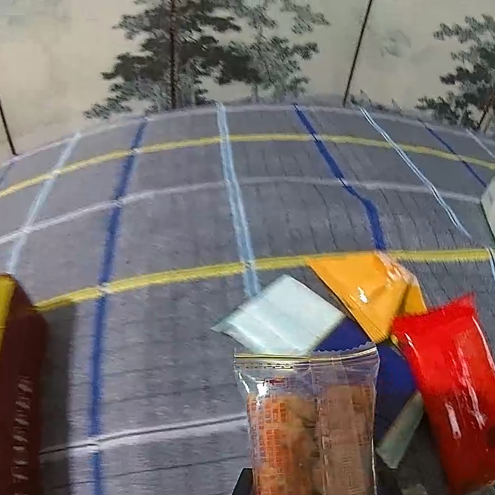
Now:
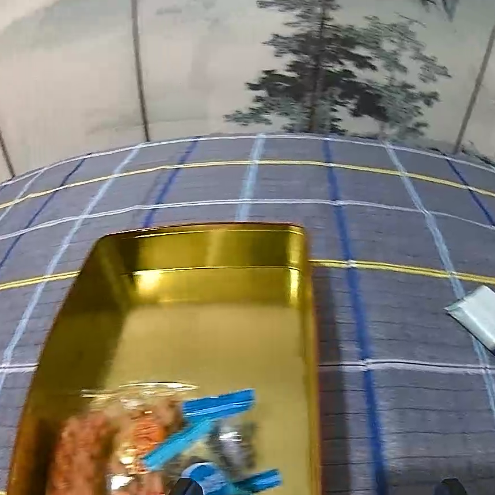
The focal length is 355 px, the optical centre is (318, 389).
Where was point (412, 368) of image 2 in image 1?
[150, 439]
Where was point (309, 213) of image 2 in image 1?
[84, 227]
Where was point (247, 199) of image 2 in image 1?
[28, 227]
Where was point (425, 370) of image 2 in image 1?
[171, 437]
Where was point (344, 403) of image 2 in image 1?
out of view
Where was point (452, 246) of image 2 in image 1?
[258, 222]
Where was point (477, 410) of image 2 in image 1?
hidden
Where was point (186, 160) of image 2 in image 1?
out of view
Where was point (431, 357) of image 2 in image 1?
[184, 413]
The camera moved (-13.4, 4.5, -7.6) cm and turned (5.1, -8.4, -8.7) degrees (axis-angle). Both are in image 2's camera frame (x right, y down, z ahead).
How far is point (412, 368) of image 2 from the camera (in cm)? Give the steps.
Same point in image 1: (150, 439)
Lens distortion: too large to triangulate
Estimated depth ≈ 25.5 cm
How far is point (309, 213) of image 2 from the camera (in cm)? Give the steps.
Same point in image 1: (84, 227)
Lens distortion: too large to triangulate
Estimated depth ≈ 34.2 cm
